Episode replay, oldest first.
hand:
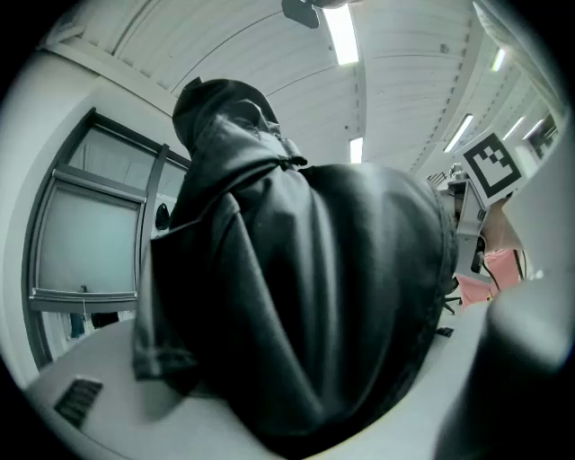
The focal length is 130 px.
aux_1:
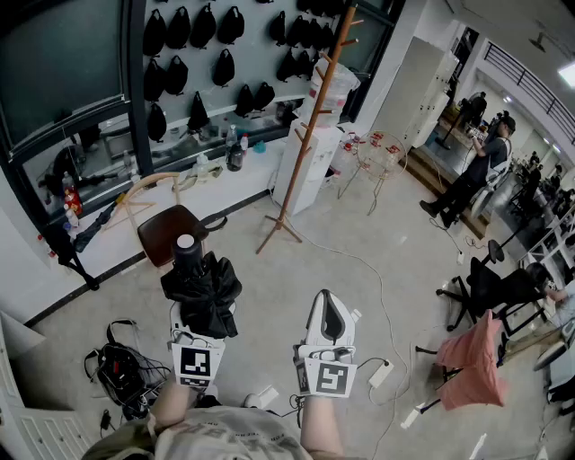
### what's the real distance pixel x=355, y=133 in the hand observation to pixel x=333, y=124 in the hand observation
That's roughly 1.5 feet.

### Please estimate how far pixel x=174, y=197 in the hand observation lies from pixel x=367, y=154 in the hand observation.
About 10.1 feet apart.

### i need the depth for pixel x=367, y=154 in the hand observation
It's 6.9 feet away.

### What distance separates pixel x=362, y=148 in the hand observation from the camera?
The camera is 5.4 feet from pixel x=362, y=148 in the hand observation.

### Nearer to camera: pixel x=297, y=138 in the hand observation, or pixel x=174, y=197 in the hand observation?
Should be pixel x=174, y=197 in the hand observation.

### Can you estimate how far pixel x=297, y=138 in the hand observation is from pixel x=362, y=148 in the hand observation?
Looks like 3.1 feet.

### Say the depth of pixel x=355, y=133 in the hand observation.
The camera is 5.7 feet from pixel x=355, y=133 in the hand observation.

